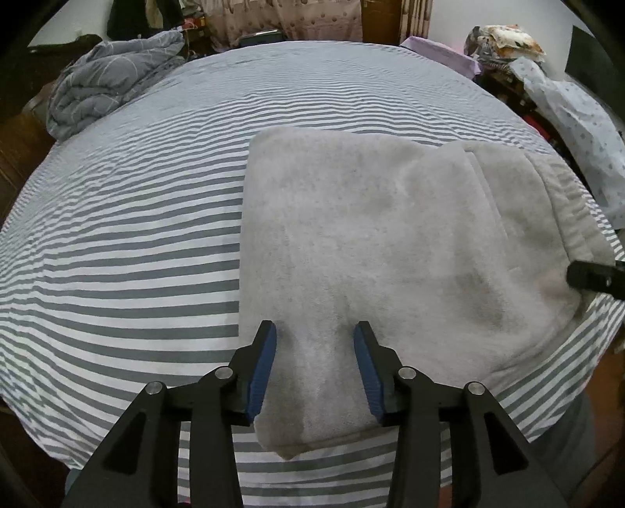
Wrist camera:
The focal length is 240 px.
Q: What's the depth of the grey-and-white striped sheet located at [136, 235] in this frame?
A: 18.3 centimeters.
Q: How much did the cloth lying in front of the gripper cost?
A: The price of the cloth cannot be determined from the photo.
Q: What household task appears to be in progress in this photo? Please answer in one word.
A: Folding
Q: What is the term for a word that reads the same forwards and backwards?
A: Such a word is called a palindrome.
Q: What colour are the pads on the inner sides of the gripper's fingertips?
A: The pads on the inner sides of the fingertips are blue.
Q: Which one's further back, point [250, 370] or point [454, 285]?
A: Point [454, 285].
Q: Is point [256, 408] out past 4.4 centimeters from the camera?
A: Yep.
